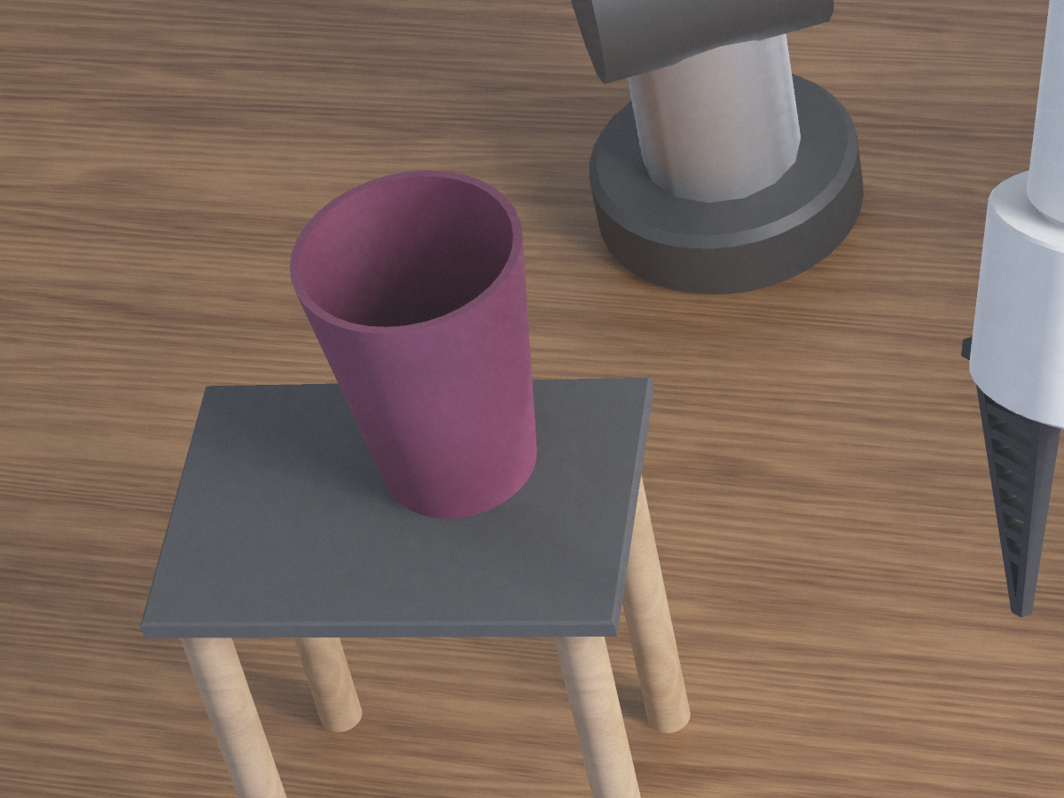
0.45 m — is the cup at (x=439, y=372) closer than that to the camera? -> No.
In this picture, how far from the camera is the surface at (x=666, y=133), in m? Digits only. -> 1.45
Okay, the surface at (x=425, y=629) versus the surface at (x=646, y=166): which one's closer to the camera? -> surface at (x=425, y=629)
Find out if the surface at (x=436, y=167) is farther than 4 m from the camera -> No.
Give the depth of the surface at (x=720, y=45) relative to the camera. Answer in m. Digits only. -> 1.41
what depth is the surface at (x=238, y=442) at
Answer in m. Digits only. -> 1.21
Estimate, in the real 3D scene, the distance from the surface at (x=176, y=395) to the cup at (x=439, y=372). Answer in m. Digits only. -> 0.40
